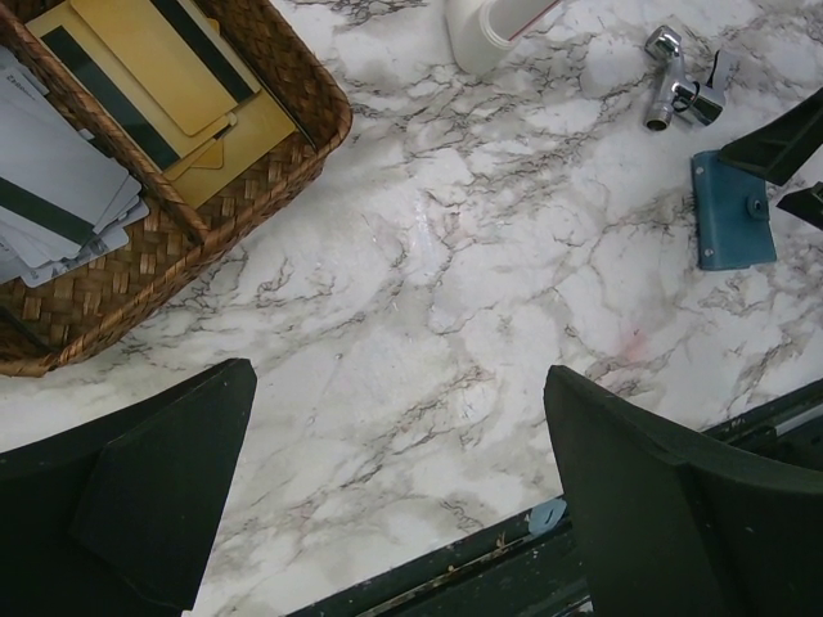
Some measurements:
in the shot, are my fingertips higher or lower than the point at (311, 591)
higher
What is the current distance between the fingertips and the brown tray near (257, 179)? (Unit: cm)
approximately 20.3 cm
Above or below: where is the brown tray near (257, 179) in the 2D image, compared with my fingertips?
above
